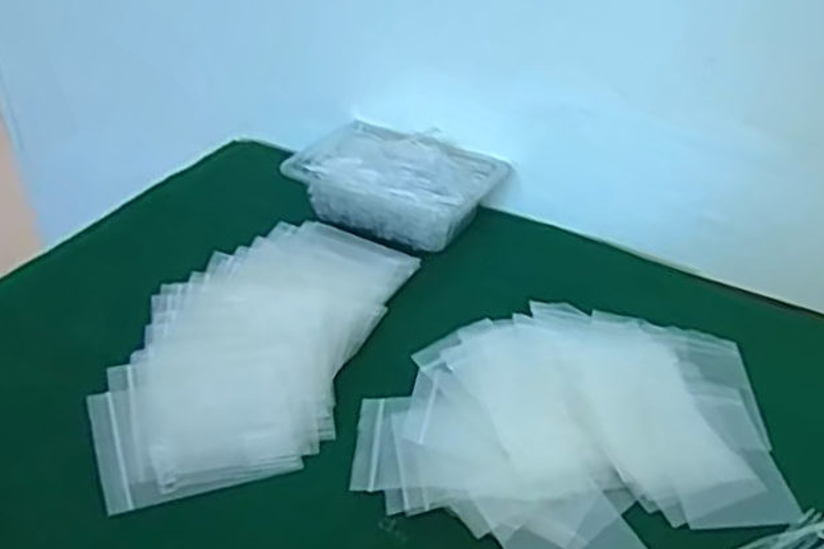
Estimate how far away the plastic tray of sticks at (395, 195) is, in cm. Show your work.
Edges: (290, 156), (472, 218)
Actual size ≈ 17.9 cm
Size in the image = sqrt((472 - 290)^2 + (218 - 156)^2) = 192 px
Focal length ≈ 840 px
Depth = focal length * actual size / size in the image = 840 * 17.9 / 192 = 78.3 cm
